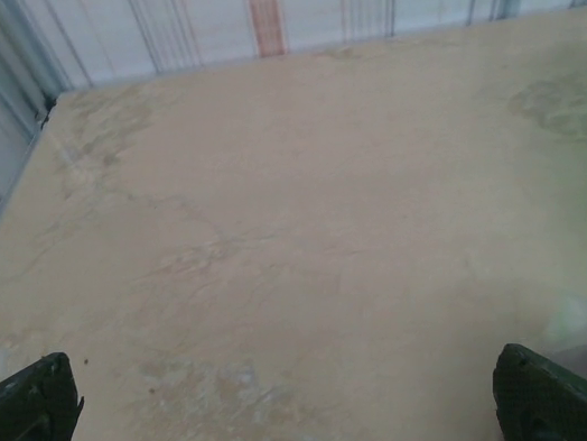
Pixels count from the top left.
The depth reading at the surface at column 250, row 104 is forty-three centimetres.
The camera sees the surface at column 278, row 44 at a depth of fifty-one centimetres.
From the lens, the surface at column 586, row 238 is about twenty-eight centimetres away.
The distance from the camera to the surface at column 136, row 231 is thirty-four centimetres.
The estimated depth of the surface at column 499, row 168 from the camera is thirty-three centimetres.
